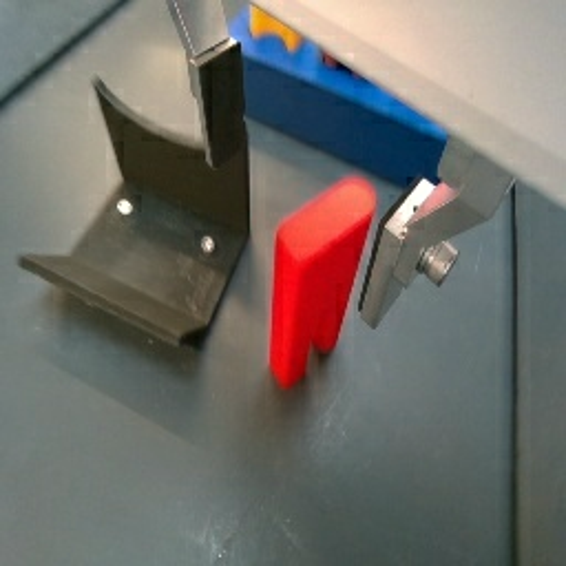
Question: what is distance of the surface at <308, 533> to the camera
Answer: The surface at <308, 533> is at a depth of 191 mm.

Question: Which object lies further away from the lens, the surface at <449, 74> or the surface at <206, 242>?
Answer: Of the surface at <449, 74> and the surface at <206, 242>, the more distant from the viewpoint is the surface at <206, 242>.

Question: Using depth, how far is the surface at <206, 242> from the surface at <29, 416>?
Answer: The distance from the surface at <206, 242> to the surface at <29, 416> is 142 mm.

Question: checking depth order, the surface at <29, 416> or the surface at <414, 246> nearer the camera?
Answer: Between the surface at <29, 416> and the surface at <414, 246>, the one that comes first in depth is the surface at <414, 246>.

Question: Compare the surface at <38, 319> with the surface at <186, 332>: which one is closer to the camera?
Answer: From the camera's viewpoint, the closer of the surface at <38, 319> and the surface at <186, 332> is the surface at <186, 332>.

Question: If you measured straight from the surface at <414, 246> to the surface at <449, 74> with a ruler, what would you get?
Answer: The estimated distance from the surface at <449, 74> to the surface at <414, 246> is 55 mm.

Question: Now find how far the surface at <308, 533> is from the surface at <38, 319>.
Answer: The distance separating the surface at <38, 319> and the surface at <308, 533> is roughly 212 mm.

